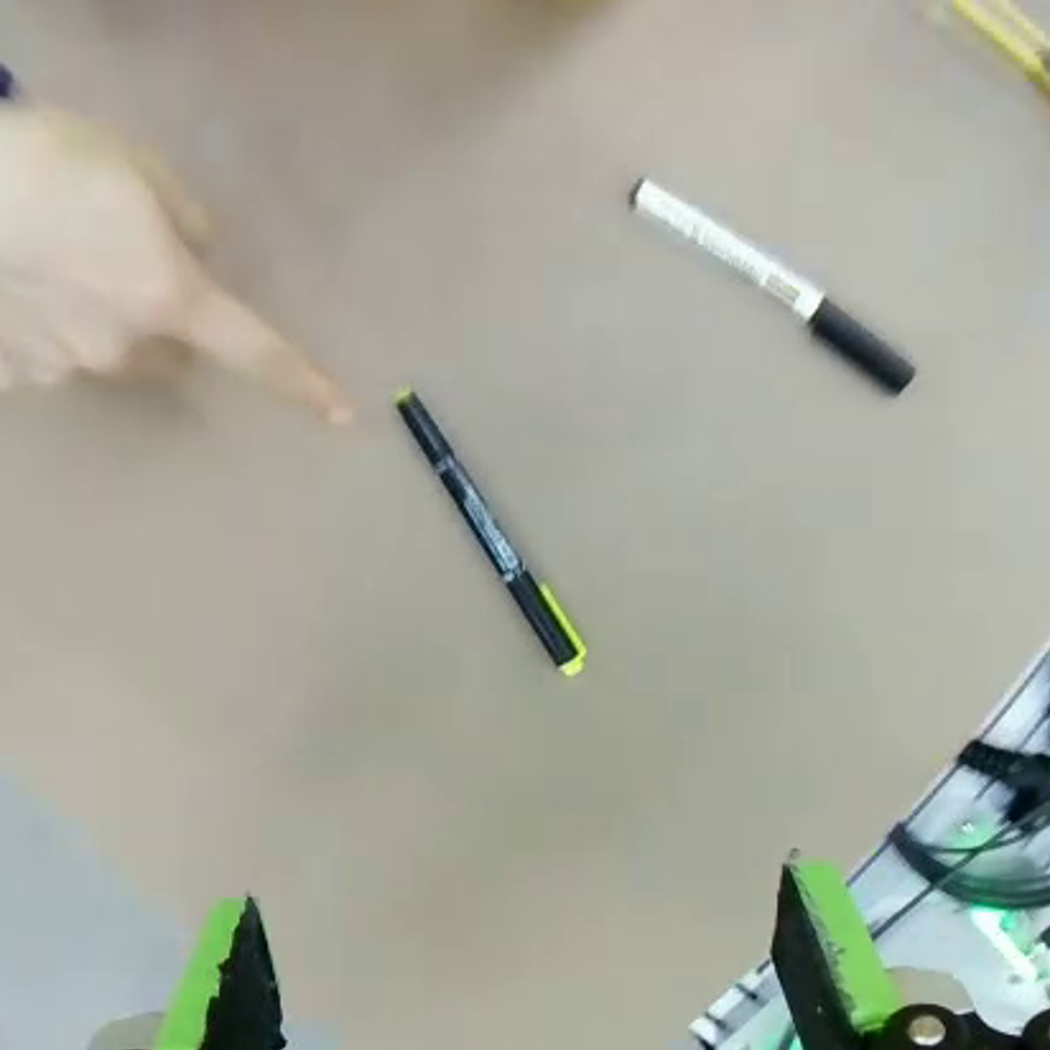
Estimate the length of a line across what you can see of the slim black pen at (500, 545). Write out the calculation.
Physical size: about 13.2 cm
Opposite edges: (405, 394), (580, 672)
Size in the image = sqrt((580 - 405)^2 + (672 - 394)^2) = 328 px
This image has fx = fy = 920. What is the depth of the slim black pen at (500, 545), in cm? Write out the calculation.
Distance from the camera = focal length * physical size / size in the image = 920 * 13.2 / 328 = 37.0 cm
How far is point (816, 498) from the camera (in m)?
0.360
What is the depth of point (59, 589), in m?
0.390
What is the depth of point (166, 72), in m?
0.345
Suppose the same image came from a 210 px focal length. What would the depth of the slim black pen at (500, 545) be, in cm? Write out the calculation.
Distance from the camera = focal length * physical size / size in the image = 210 * 13.2 / 328 = 8.5 cm
